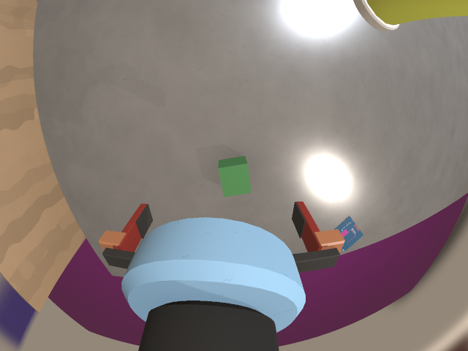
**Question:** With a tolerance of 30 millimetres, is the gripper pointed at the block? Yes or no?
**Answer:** yes

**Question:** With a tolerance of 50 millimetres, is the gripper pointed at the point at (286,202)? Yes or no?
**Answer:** no

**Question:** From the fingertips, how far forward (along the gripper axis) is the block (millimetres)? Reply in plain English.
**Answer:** About 85 millimetres, forward only.

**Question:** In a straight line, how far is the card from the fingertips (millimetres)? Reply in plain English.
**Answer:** It measures 299 millimetres.

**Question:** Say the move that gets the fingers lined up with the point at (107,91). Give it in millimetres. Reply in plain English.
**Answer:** Just 148 millimetres to the left and 97 millimetres up.

